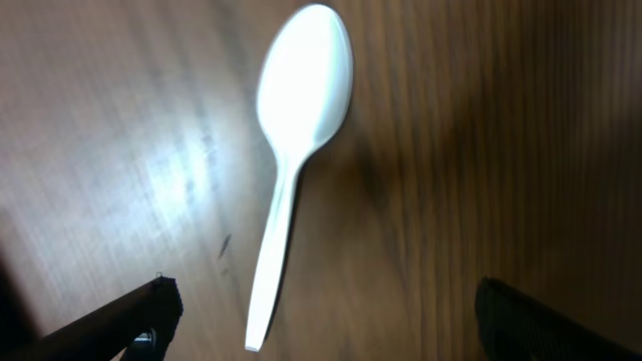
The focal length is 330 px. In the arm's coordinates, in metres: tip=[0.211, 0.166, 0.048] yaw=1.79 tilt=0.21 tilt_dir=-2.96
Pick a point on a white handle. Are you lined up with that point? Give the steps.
White handle: at (277, 226)
Where the gripper would land: (320, 220)
Offset right in the image: about -0.020 m
Offset up in the image: about -0.004 m
Image right, in the arm's axes = (cos(yaw), sin(yaw)) = (cos(1.79), sin(1.79)) = (-0.217, 0.976)
Image up, in the arm's axes = (-sin(yaw), cos(yaw)) = (-0.976, -0.217)
Move = offset right * image right + offset up * image up = -0.020 * (-0.217, 0.976) + (-0.004) * (-0.976, -0.217) = (0.008, -0.019) m
New position = tip + move = (0.211, 0.166) + (0.008, -0.019) = (0.219, 0.147) m
Length of the move = sqrt(0.008^2 + (-0.019)^2) = 0.021 m
Lined up (within 0.02 m)? 0.021 >= 0.02, so no
